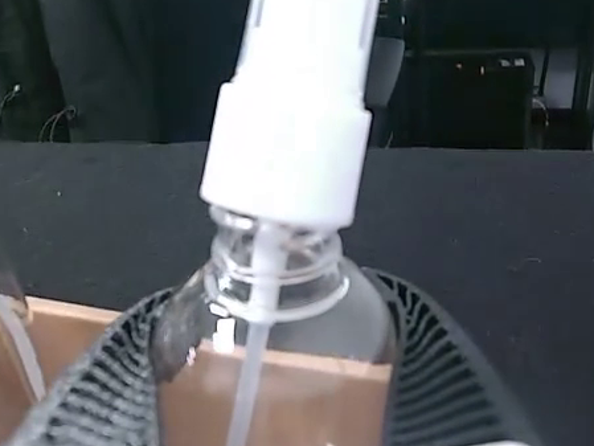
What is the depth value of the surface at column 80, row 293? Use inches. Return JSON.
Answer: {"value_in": 10.0}
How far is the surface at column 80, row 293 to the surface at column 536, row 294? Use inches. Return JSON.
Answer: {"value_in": 7.1}
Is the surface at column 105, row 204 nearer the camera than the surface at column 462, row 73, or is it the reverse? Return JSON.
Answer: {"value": "surface at column 105, row 204"}
